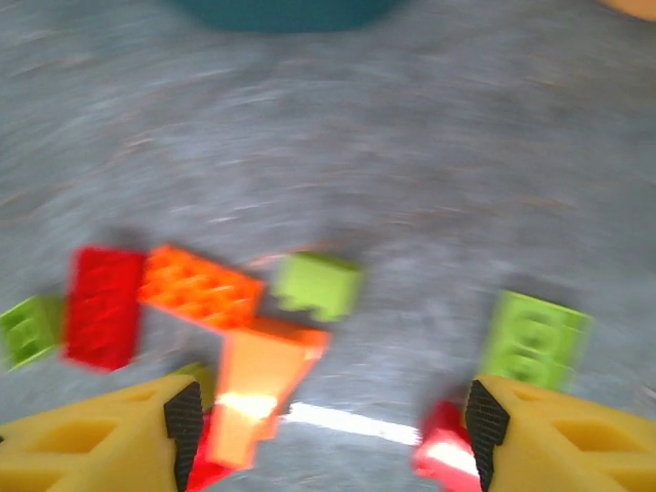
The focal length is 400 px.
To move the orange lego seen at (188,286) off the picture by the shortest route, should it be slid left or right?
left
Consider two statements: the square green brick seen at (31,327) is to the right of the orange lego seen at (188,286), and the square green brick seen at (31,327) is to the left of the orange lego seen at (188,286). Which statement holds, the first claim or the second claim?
the second claim
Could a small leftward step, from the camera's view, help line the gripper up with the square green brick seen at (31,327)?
yes
